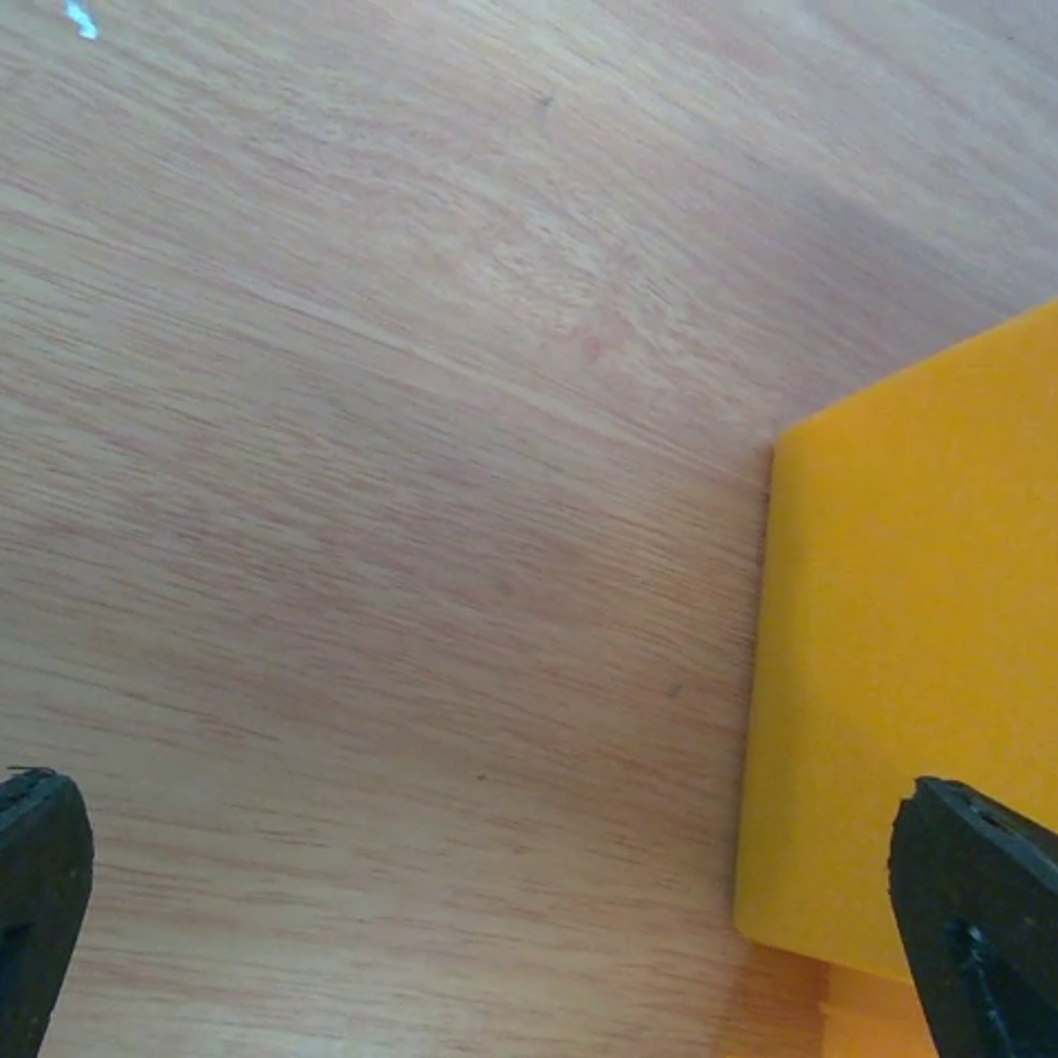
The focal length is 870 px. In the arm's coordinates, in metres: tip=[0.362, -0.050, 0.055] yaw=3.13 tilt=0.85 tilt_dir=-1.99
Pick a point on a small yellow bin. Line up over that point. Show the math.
Small yellow bin: pixel (979, 596)
Going straight down, the gripper lands at: (368, 816)
Error right in the picture ≈ 0.071 m
Error up in the picture ≈ 0.031 m
Picture right, in the arm's axes = (cos(yaw), sin(yaw)) = (cos(3.13), sin(3.13)) = (-1.000, 0.012)
Picture up, in the arm's axes = (-sin(yaw), cos(yaw)) = (-0.012, -1.000)
Move = error right × picture right + error up × picture up = 0.071 × (-1.000, 0.012) + 0.031 × (-0.012, -1.000) = (-0.071, -0.030) m
New position = tip + move = (0.362, -0.050) + (-0.071, -0.030) = (0.291, -0.080) m
Distance to move = √((-0.071)² + (-0.030)²) = 0.077 m
Lined up to begin with (within 0.02 m)? 0.077 ≥ 0.02, so no
